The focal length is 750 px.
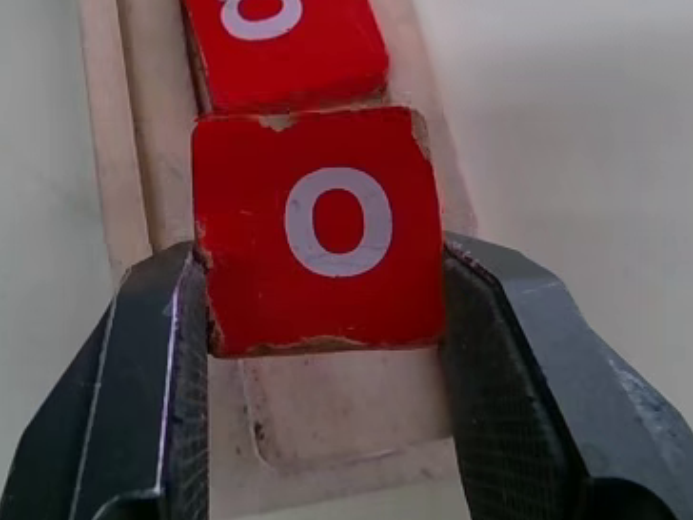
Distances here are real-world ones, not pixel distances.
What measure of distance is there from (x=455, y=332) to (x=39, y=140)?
3.19 inches

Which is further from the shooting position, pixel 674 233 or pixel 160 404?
pixel 674 233

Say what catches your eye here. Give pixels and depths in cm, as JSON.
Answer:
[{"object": "wooden tray", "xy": [109, 79], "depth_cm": 12.7}]

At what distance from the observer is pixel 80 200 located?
12.4 centimetres

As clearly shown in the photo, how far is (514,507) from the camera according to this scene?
0.242 feet

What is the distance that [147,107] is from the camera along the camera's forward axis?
12.6cm

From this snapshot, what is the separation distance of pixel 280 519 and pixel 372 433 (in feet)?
0.06

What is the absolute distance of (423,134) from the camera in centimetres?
10.2

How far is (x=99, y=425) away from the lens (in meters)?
0.06

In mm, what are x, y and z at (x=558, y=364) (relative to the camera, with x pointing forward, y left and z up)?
(71, -19, -9)

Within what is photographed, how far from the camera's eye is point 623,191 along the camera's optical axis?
0.437ft

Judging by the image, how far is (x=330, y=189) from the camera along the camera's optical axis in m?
0.10

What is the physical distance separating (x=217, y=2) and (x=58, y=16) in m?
0.03

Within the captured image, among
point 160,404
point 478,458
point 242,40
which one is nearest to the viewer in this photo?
point 160,404

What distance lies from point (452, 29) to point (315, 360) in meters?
0.07

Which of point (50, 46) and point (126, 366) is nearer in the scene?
point (126, 366)

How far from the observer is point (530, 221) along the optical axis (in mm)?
130

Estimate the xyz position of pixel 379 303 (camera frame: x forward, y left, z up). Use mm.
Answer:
(95, -4, -5)
